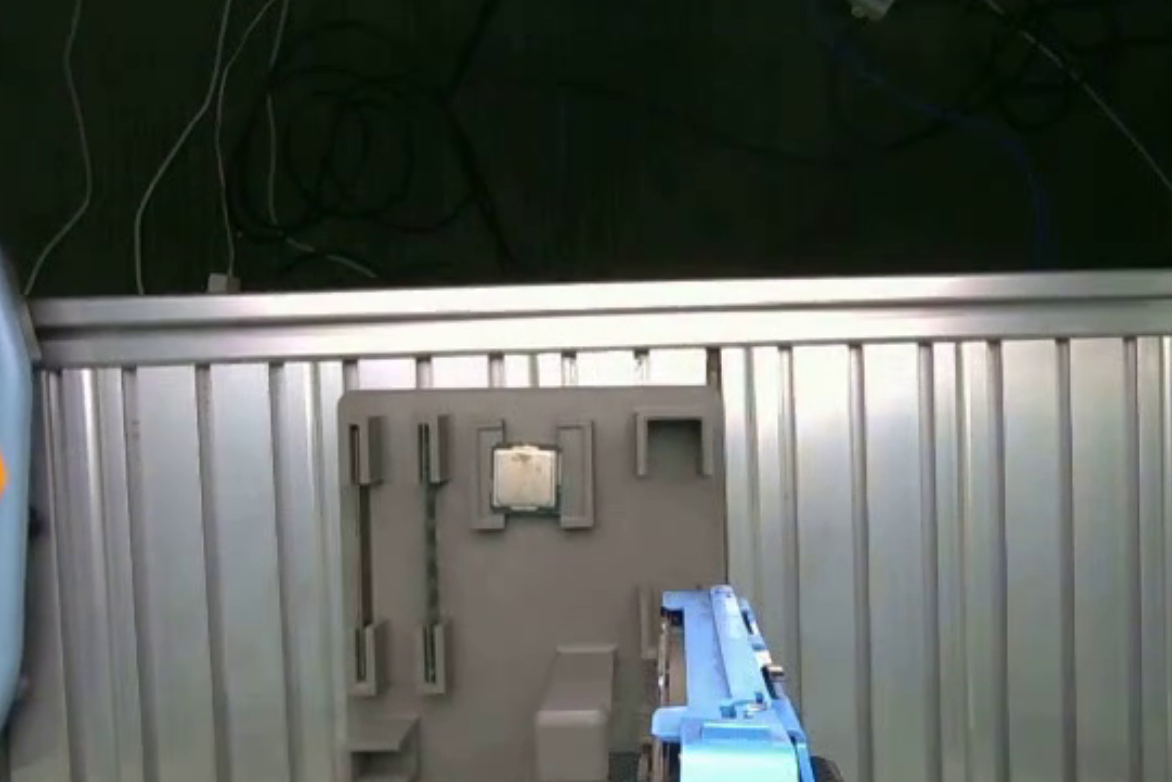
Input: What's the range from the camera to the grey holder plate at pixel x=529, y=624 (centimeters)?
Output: Roughly 46.9 cm
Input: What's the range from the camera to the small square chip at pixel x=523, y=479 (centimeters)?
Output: Roughly 45.4 cm
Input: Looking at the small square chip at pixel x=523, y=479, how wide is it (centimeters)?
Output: Roughly 3.4 cm
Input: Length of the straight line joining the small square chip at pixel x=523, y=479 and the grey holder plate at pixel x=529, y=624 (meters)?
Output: Roughly 0.081 m
